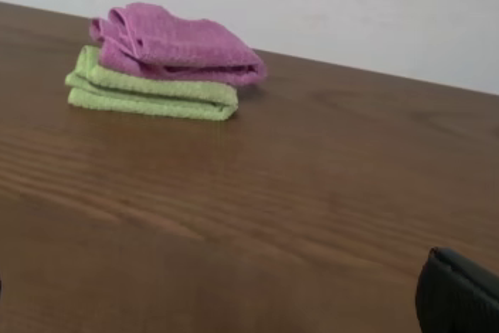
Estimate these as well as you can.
Should the purple towel located at (162, 47) go left or right, in this view, to end up in line with the gripper?

right

Horizontally, is the cloth located at (114, 91) on the left of the gripper?

yes

